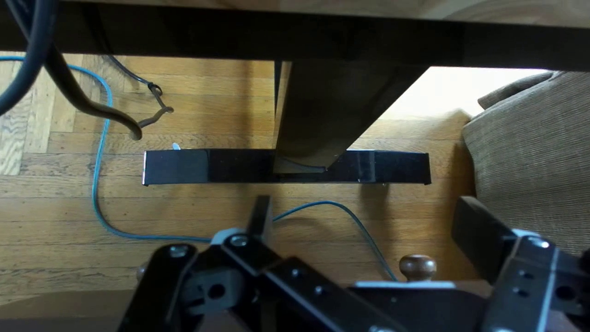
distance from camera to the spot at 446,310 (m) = 0.087
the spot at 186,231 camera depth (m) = 0.787
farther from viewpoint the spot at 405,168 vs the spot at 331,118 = spot at 405,168
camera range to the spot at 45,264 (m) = 0.748
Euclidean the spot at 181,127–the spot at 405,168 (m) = 0.558
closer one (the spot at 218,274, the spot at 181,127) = spot at 218,274
